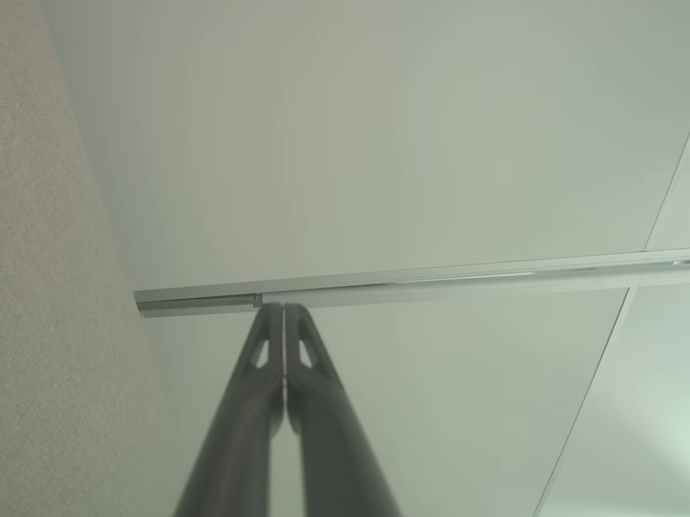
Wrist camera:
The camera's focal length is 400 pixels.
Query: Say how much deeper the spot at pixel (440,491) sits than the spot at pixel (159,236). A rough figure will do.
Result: Close to 45 cm.
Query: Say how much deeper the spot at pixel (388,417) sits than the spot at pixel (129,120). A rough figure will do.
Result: Close to 38 cm.
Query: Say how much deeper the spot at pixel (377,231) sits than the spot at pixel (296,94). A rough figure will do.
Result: Close to 14 cm.
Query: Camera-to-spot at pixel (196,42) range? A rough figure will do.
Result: That's 54 cm.
